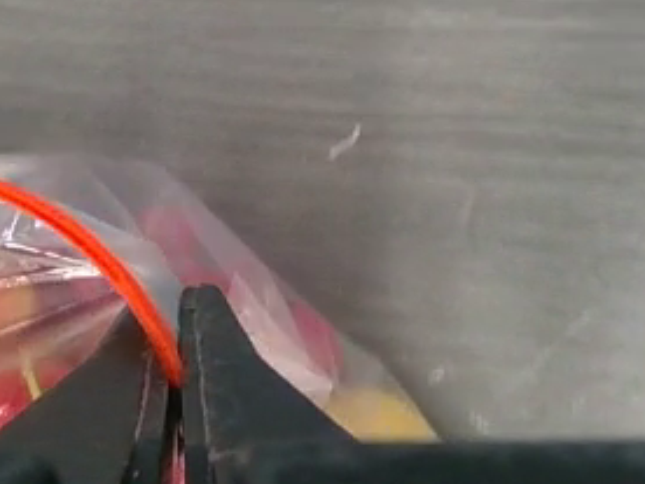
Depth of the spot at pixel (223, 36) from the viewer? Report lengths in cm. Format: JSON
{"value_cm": 28.1}
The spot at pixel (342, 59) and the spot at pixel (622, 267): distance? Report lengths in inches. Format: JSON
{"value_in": 3.8}
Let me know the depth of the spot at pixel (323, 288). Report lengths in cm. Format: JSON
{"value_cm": 27.9}
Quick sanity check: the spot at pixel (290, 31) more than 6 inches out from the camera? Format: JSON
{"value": true}
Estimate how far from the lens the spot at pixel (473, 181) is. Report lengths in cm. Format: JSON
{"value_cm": 27.0}
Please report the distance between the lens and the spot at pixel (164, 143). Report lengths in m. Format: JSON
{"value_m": 0.285}
